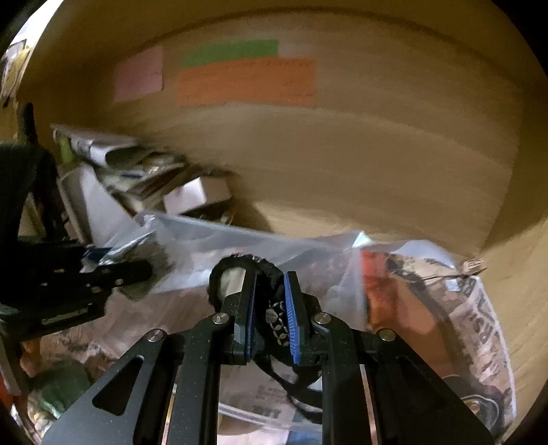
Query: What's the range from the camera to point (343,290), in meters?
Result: 0.202 meters
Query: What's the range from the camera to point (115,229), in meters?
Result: 0.239 meters
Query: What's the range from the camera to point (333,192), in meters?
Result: 0.269 meters
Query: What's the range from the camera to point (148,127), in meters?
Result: 0.300 meters
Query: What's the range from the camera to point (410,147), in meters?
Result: 0.198 meters
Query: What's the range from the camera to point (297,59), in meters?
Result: 0.188 meters
